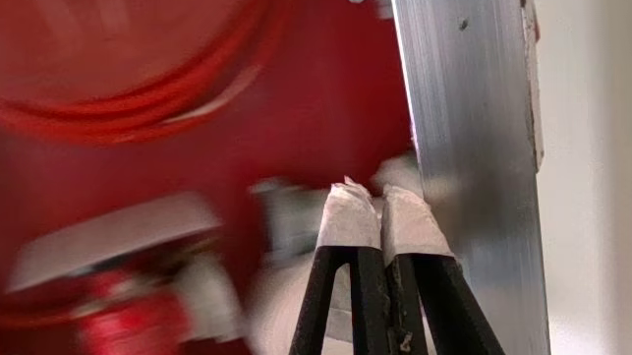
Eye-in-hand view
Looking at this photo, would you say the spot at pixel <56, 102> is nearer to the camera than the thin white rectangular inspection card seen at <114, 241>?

Yep.

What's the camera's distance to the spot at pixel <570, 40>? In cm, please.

58.9 cm.

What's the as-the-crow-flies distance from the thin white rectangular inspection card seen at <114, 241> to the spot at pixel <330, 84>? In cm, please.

32.8 cm.

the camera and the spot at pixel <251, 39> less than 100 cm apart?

Yep.

